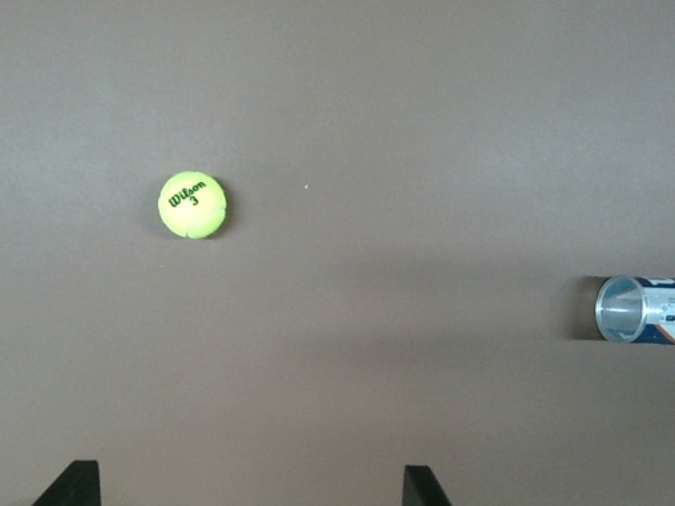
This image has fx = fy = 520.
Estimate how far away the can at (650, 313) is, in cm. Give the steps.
True span: about 6.9 cm
Edges: (649, 341), (652, 278)
Span in pixels = sqrt((652 - 649)^2 + (341 - 278)^2) = 63 px
Depth = focal length * true span / span in pixels = 520 * 6.9 / 63 = 57.0 cm
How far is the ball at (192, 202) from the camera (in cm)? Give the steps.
True span: about 6.7 cm
Edges: (192, 171), (192, 238)
Span in pixels = 238 - 171 = 67 px
Depth = focal length * true span / span in pixels = 520 * 6.7 / 67 = 52.0 cm
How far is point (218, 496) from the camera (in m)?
0.631
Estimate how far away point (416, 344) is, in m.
0.604
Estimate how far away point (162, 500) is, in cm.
63.0
